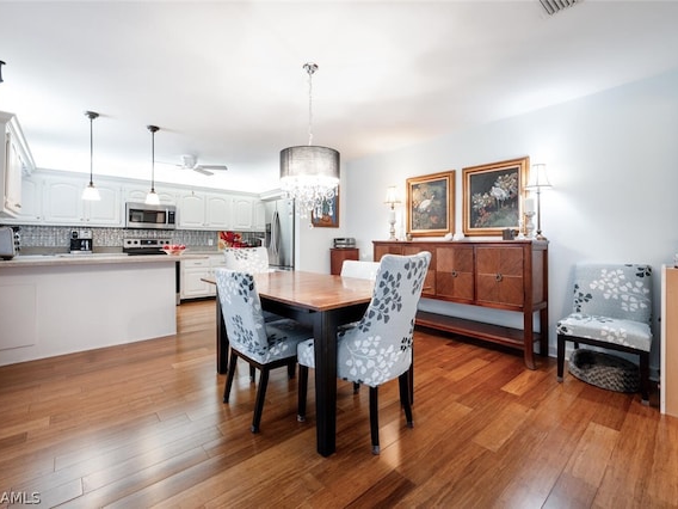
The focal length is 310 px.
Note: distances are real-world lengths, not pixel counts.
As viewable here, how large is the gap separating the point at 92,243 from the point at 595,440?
665cm

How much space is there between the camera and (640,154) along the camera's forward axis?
2509mm

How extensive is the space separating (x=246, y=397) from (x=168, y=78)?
96.7 inches

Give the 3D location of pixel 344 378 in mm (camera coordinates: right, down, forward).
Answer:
(29, 658, 1674)

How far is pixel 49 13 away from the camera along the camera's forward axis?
5.75 feet

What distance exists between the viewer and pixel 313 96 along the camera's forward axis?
2.73 meters

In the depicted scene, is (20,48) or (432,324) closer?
(20,48)

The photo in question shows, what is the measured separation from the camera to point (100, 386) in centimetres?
231

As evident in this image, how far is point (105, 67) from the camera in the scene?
7.44 ft

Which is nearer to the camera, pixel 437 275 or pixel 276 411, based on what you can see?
pixel 276 411

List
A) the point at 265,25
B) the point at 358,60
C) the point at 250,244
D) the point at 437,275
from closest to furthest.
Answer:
the point at 265,25, the point at 358,60, the point at 437,275, the point at 250,244

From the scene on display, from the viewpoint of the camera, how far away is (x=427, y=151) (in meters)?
3.93

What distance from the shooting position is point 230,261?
3.16 m

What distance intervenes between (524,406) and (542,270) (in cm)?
140

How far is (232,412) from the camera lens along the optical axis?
197cm

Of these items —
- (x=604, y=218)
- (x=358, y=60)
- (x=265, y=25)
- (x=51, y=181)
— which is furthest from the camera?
(x=51, y=181)

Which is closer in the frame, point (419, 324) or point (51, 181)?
point (419, 324)

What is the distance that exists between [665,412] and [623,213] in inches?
59.1

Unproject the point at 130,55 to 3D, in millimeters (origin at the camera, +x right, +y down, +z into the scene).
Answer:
(-1416, -1353, 2129)

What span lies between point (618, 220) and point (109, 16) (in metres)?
3.88

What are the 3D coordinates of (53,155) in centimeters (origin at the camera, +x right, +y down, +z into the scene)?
(-404, -140, 443)

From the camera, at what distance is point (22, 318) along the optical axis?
2749 millimetres

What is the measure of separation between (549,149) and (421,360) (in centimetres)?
232
